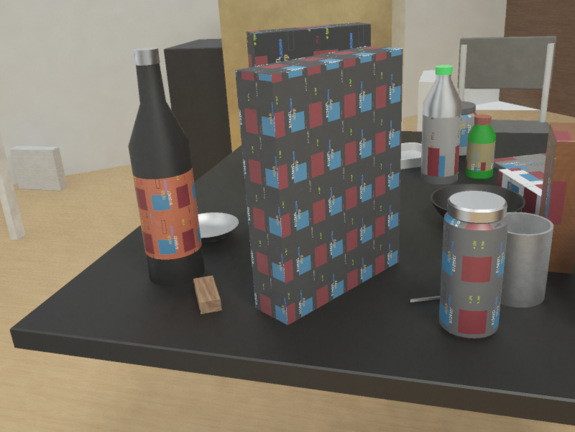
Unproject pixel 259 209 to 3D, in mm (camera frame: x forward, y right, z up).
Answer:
(648, -31, 7)

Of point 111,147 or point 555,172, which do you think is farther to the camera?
point 111,147

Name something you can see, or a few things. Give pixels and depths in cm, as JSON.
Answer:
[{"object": "bottle", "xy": [164, 181], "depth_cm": 72.3}, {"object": "block", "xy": [207, 294], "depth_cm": 71.8}]

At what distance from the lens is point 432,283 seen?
29.43 inches

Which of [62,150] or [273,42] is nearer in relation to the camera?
[273,42]

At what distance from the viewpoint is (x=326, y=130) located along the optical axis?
0.640m

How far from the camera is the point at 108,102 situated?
12.928 feet

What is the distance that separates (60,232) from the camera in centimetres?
305.3

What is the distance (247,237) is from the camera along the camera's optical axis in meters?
0.910

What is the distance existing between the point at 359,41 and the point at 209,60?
1642mm

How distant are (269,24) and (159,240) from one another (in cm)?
157.0

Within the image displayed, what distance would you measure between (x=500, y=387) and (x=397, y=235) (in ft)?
0.897

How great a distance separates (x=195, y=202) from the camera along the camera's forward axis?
0.768 m

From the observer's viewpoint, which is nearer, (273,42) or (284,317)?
(284,317)

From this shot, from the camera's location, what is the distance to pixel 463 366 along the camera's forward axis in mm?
589

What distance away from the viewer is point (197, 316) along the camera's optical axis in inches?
27.75

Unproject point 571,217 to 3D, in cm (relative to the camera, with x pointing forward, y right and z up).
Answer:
(72.3, 35.0, -0.2)

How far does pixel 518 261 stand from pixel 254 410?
4.024ft
